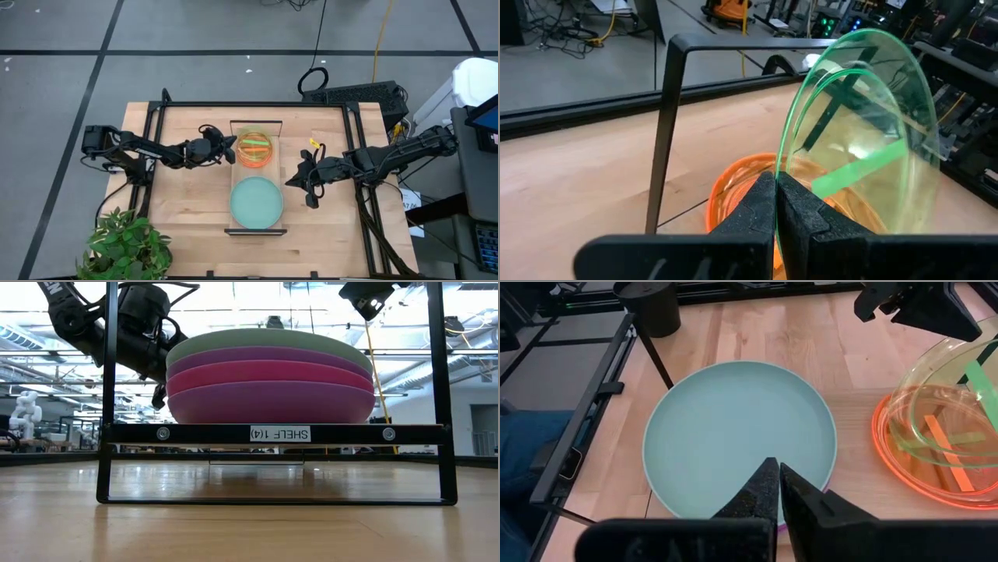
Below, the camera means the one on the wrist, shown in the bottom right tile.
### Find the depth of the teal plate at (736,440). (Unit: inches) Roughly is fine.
Roughly 11 in from the viewpoint.

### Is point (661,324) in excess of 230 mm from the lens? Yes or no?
Yes

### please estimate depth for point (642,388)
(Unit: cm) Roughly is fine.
Around 44 cm.

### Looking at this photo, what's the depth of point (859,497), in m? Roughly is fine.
Maybe 0.26 m.

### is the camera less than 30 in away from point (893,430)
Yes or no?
Yes

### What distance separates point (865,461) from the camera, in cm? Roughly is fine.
I'd estimate 28 cm.

